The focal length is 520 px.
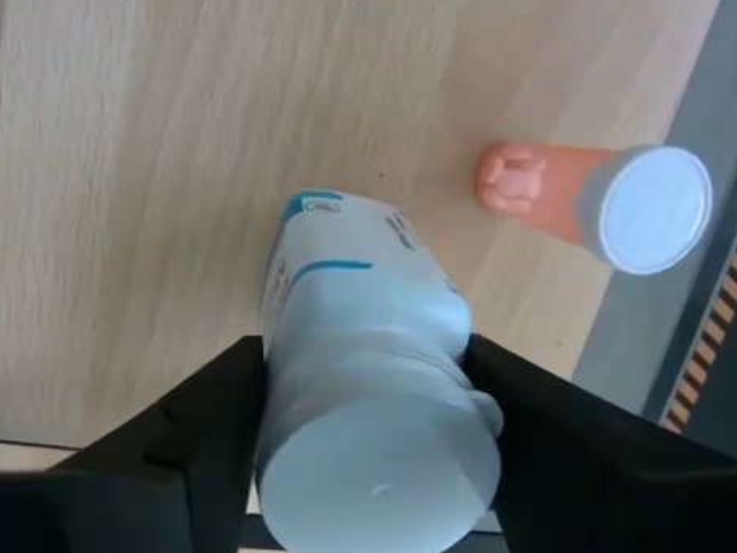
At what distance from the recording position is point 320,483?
75 mm

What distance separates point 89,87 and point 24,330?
0.072m

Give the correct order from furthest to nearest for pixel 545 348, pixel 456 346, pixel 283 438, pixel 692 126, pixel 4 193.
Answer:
pixel 692 126, pixel 545 348, pixel 4 193, pixel 456 346, pixel 283 438

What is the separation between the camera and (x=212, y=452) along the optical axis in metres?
0.065

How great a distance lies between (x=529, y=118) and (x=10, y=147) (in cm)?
14.9

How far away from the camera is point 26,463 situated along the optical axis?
0.158 m

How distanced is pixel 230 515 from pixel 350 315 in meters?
0.036

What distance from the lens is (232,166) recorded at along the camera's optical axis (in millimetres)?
148

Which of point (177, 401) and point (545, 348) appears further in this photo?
point (545, 348)

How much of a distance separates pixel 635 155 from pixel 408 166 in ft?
0.217

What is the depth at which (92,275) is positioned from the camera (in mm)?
146

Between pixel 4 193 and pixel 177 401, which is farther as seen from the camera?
pixel 4 193

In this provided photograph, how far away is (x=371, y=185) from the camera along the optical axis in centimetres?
16.0

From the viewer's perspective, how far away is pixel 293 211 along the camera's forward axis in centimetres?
13.5

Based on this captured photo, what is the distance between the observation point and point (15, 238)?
0.452 ft

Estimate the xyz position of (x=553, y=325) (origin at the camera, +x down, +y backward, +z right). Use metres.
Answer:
(0.017, -0.192, 0.065)

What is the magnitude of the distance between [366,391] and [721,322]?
1675 millimetres

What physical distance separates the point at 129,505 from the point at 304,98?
0.126 metres

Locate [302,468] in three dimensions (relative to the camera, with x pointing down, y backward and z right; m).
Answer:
(0.027, -0.074, -0.009)

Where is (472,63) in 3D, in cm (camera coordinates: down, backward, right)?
(-6.3, -15.8, 3.0)

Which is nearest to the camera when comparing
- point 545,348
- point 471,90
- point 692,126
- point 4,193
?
point 4,193

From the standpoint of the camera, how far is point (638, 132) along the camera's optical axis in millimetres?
178

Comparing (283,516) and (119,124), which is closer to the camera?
(283,516)
